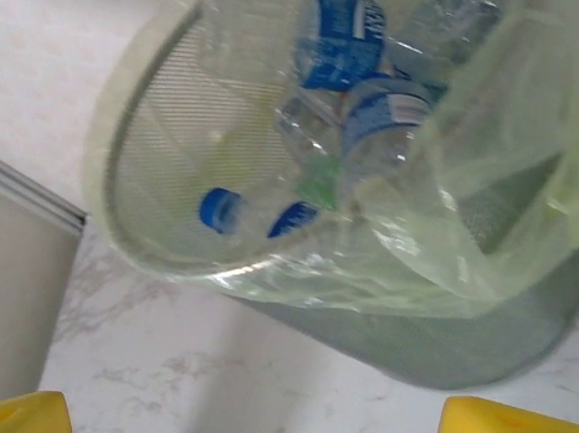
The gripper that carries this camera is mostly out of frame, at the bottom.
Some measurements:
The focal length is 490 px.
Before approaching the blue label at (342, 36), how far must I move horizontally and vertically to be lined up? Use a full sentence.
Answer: To aim the arm at the blue label at (342, 36), jog it 5.4 centimeters right and 5.6 centimeters up.
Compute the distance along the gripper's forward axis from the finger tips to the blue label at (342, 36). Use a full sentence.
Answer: Along where the gripper points, the separation between its tips and the blue label at (342, 36) is 26.8 centimeters.
